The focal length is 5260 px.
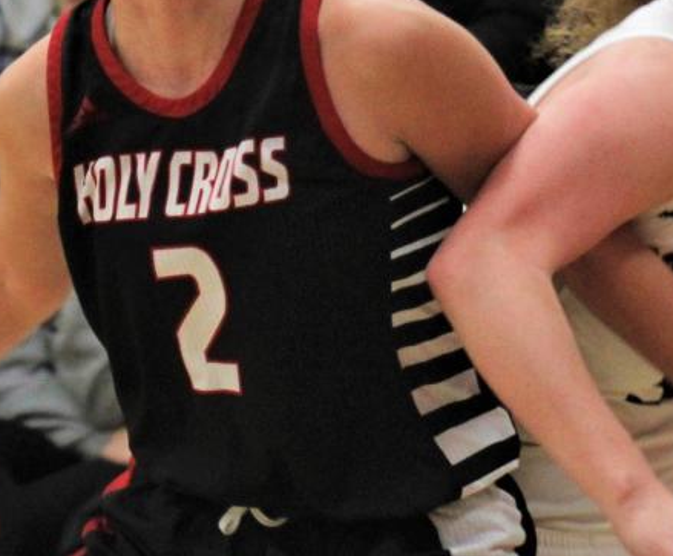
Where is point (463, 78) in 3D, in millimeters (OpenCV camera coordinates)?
(140, -219, 5763)

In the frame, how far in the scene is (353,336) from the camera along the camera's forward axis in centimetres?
580

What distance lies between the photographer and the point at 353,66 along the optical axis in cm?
576

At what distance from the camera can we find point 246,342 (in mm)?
5824

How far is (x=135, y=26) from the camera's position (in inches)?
238

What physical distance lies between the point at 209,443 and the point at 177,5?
0.51 metres

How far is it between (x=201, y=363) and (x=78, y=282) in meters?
0.38

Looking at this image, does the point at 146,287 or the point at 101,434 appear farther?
the point at 101,434

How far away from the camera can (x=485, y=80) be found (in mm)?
5806

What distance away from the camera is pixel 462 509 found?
5863 millimetres

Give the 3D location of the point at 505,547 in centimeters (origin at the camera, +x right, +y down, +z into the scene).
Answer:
(19, 30, 589)

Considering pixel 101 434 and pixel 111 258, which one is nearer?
pixel 111 258

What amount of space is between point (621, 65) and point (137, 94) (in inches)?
21.8

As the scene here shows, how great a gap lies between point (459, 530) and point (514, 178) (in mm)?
415

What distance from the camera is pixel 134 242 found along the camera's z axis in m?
5.93

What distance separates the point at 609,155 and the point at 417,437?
0.38 m

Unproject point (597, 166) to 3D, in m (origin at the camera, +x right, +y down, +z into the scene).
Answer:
(0.29, -0.12, 5.75)

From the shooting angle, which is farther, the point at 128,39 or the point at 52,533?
the point at 52,533

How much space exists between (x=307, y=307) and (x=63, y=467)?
5359 millimetres

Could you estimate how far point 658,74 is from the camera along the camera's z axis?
6.01 meters

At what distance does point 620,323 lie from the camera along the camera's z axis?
5.97 meters
